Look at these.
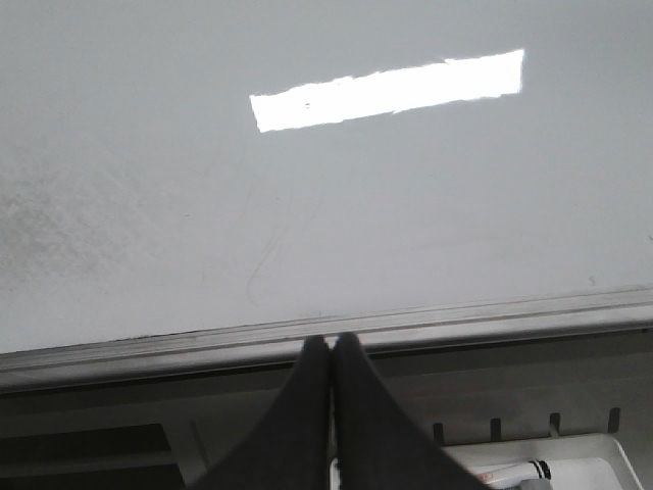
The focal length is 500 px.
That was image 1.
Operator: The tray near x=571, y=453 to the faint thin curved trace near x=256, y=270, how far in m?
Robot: roughly 0.258 m
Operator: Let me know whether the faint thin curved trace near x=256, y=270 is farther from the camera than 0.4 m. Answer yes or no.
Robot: no
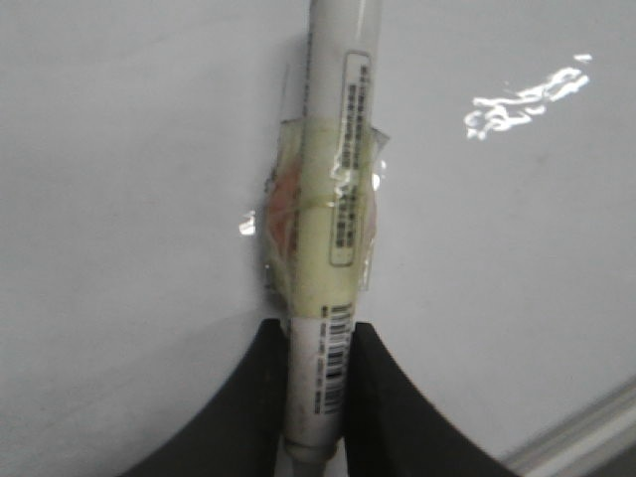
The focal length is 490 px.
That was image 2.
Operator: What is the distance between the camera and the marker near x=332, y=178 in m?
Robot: roughly 0.100 m
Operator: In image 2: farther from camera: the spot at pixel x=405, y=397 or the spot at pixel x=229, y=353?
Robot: the spot at pixel x=229, y=353
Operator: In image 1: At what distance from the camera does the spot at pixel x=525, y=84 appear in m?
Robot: roughly 0.289 m
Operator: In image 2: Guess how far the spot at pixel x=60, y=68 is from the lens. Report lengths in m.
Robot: roughly 0.115 m
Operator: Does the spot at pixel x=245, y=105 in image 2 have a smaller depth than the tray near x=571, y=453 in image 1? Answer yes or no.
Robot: yes
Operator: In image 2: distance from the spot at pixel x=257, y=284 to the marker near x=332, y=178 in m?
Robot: roughly 0.043 m
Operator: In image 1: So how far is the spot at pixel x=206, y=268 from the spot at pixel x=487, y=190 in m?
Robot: roughly 0.166 m
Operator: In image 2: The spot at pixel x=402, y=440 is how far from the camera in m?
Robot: roughly 0.070 m
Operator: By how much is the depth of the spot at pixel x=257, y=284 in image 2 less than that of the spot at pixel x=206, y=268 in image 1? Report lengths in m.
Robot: 0.162 m
